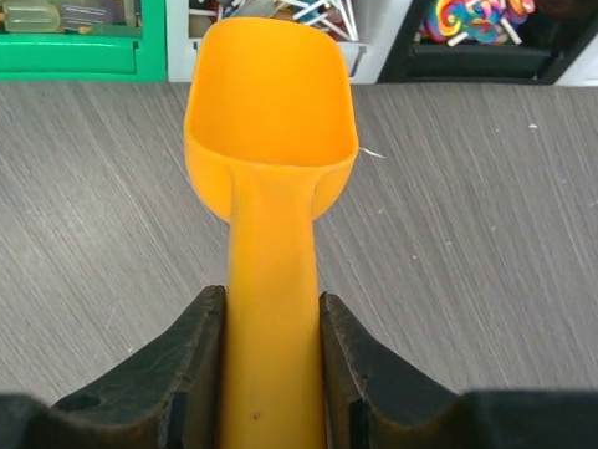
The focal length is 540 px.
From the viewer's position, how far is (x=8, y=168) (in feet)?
1.020

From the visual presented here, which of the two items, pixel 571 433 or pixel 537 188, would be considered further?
pixel 537 188

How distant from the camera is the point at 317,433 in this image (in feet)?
0.354

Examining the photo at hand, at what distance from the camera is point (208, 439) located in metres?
0.095

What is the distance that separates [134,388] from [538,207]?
0.380 metres

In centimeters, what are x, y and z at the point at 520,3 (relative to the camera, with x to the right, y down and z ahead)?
(13.6, -13.6, 33.3)

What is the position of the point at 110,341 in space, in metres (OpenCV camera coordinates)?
(-0.123, 0.076, 0.345)

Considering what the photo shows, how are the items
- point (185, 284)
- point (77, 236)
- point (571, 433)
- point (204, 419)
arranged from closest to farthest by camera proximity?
point (571, 433) → point (204, 419) → point (77, 236) → point (185, 284)

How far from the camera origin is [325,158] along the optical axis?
162 millimetres

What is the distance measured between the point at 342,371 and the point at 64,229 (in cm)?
28.2

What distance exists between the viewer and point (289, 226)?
0.138 meters

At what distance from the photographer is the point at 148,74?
285 millimetres

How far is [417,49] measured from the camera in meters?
0.306

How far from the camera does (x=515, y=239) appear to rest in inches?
15.70

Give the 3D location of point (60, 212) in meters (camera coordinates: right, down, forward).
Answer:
(-0.145, -0.008, 0.322)

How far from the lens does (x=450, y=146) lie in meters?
0.372

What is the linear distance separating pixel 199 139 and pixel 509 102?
28.6cm

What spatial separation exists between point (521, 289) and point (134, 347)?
0.284 meters

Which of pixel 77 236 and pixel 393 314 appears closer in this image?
pixel 77 236

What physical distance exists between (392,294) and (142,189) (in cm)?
18.6

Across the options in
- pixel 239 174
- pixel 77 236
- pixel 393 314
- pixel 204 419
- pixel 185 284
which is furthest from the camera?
pixel 393 314

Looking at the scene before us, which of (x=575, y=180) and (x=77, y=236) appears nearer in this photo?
(x=77, y=236)

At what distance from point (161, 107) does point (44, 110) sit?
0.067m
